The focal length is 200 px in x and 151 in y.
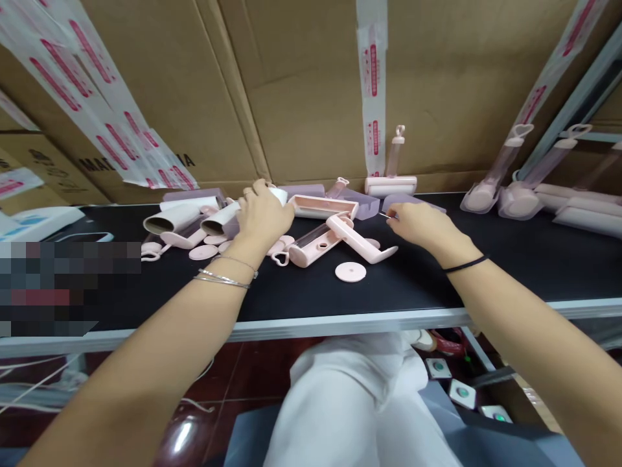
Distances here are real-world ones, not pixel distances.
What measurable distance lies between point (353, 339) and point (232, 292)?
30.7cm

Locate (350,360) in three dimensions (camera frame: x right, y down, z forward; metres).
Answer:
(0.065, 0.267, 0.325)

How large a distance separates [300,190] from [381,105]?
10.49 inches

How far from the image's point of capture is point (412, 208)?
9.96 inches

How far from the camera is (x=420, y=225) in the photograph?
0.231 m

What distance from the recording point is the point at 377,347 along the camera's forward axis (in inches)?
15.68

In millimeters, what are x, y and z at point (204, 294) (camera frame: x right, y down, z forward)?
(-94, 73, 199)

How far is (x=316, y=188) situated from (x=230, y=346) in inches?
37.63

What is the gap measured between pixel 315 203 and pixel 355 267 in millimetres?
176

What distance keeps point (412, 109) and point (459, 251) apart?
1.262 feet

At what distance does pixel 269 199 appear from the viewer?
28.4cm

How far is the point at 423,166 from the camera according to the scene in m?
0.439

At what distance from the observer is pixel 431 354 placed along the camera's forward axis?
30.81 inches

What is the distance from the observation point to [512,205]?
33.3cm

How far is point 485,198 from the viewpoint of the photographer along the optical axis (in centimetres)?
34.7

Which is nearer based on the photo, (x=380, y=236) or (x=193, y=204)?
(x=380, y=236)

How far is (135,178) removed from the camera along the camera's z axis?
50.5 centimetres

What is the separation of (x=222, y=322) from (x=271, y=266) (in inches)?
4.27

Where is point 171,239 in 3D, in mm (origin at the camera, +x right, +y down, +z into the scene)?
(-210, 12, 343)
